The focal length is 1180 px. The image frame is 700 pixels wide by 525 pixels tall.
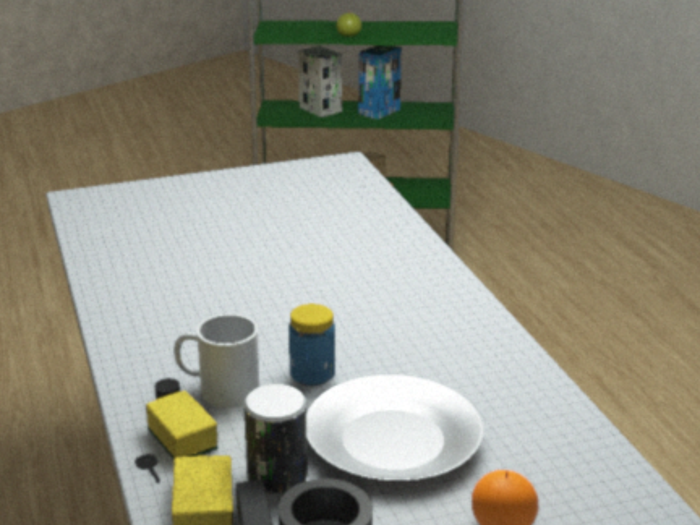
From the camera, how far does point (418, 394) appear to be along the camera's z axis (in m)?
1.563

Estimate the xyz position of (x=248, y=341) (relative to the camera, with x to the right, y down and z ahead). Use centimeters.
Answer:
(-13.2, 10.2, 152.6)

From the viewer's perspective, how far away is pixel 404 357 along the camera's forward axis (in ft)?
5.488

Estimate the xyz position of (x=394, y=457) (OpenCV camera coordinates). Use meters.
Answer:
(0.054, 0.240, 1.460)

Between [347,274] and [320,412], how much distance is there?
0.414 meters

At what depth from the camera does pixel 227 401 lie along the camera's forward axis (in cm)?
155.3

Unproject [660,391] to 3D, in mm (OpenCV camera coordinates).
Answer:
(712, 296, 2751)

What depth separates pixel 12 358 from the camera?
2852 millimetres

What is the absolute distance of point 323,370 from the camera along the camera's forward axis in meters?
1.591

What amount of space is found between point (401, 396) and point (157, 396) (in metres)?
0.321

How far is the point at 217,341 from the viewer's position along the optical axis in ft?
5.234

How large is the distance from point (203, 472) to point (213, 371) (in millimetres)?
185

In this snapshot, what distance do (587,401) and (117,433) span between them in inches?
24.33

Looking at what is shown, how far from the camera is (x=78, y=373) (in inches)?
110.11

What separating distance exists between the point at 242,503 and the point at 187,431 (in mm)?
151

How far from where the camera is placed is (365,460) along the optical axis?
145.3 cm

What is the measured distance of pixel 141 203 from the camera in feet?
7.001
